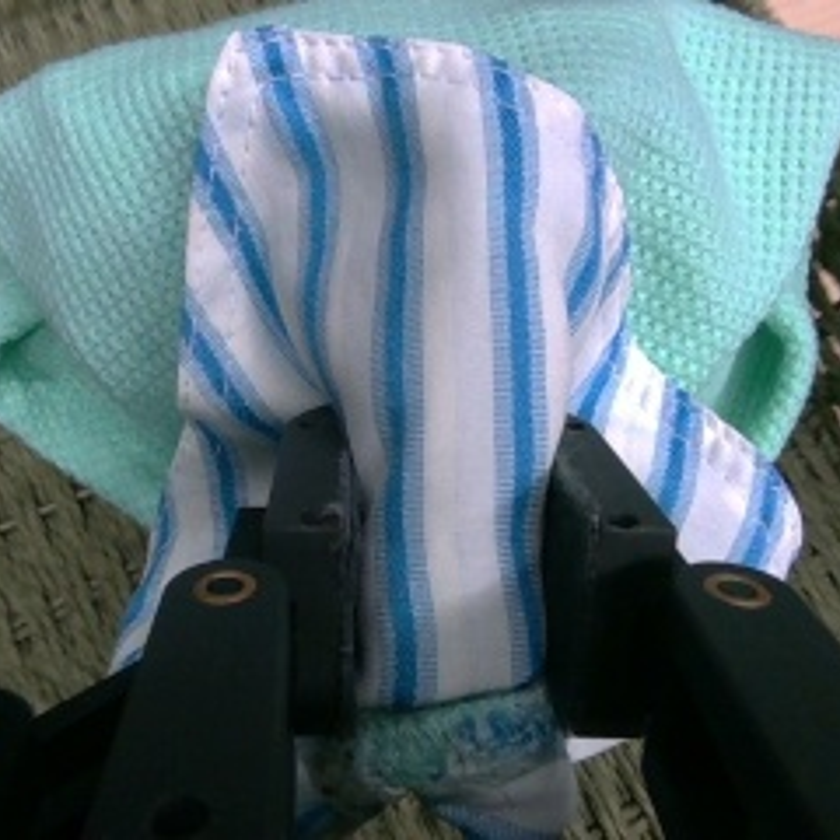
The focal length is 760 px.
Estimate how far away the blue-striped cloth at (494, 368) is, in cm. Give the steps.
Real size: about 7.1 cm
Opposite edges: (442, 702), (540, 80)
Size in the image = sqrt((540 - 442)^2 + (702 - 80)^2) = 630 px
Depth = focal length * real size / size in the image = 760 * 7.1 / 630 = 8.6 cm
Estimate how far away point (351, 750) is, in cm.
8.1
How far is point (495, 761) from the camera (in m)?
0.080
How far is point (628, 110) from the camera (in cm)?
10.0
